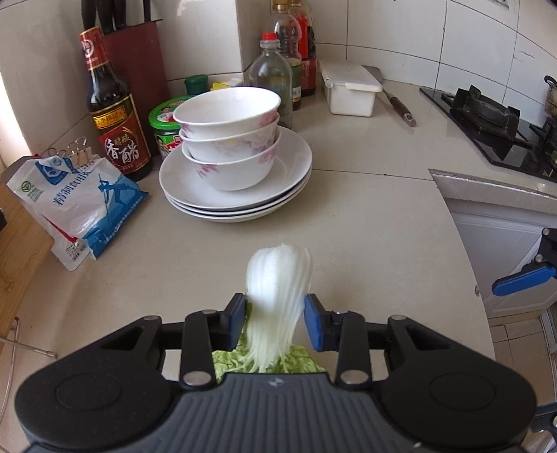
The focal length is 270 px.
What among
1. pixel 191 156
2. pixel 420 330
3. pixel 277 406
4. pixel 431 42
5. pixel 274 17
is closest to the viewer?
pixel 277 406

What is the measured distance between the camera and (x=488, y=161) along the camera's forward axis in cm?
40.3

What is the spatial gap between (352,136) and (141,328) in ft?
1.44

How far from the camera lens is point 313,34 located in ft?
1.63

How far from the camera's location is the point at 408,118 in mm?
475

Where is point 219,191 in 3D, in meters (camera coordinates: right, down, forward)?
(-0.067, -0.040, 0.300)

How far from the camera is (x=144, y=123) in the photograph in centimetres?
35.4

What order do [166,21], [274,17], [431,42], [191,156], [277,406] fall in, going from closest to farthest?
[277,406] → [191,156] → [166,21] → [274,17] → [431,42]

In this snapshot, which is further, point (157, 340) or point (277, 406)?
point (157, 340)

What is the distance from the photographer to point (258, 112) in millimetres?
275

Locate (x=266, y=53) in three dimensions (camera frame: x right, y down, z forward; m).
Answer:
(-0.017, -0.260, 0.342)

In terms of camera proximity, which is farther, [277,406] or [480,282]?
[480,282]

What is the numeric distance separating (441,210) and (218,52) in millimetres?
420

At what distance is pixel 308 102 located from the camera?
1.810 feet

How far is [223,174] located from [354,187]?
0.17 meters

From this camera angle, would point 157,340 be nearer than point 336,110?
Yes

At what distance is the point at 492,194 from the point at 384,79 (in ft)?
1.84

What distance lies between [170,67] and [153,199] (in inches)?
10.15

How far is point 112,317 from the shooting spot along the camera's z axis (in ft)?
0.70

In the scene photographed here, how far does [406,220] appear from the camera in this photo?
0.29 meters

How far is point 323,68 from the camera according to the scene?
20.54 inches

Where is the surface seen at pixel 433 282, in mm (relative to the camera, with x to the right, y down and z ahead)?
(156, 55, 233)

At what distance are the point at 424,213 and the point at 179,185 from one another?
0.30 meters
